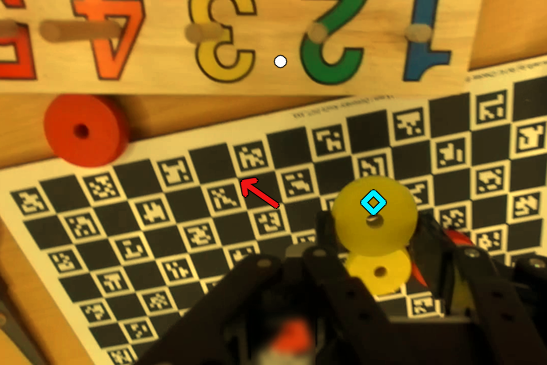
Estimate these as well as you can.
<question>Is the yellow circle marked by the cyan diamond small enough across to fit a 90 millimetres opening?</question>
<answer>Yes.</answer>
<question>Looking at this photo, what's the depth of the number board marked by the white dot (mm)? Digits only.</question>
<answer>157</answer>
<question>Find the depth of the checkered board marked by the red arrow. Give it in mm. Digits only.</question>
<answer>193</answer>
